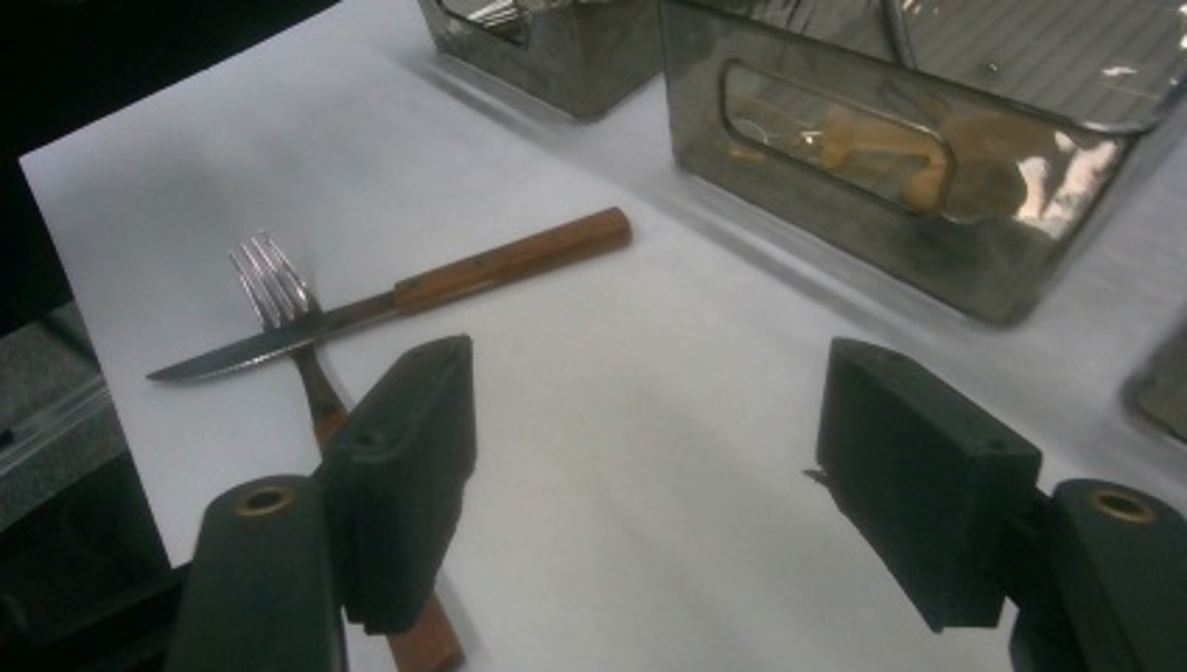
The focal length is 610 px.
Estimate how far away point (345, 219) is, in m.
0.292
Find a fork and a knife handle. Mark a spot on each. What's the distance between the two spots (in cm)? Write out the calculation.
Fork: at (281, 281), depth ≈ 26.8 cm
Knife handle: at (594, 233), depth ≈ 24.3 cm
Offset across the image ≈ 13.9 cm
Depth offset = 26.8 - 24.3 = 2.5 cm
Straight-line distance = √(offset across the image² + depth offset²) = √(13.9² + 2.5²) = 14.1 cm
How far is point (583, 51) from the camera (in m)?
0.275
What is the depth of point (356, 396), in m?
0.226
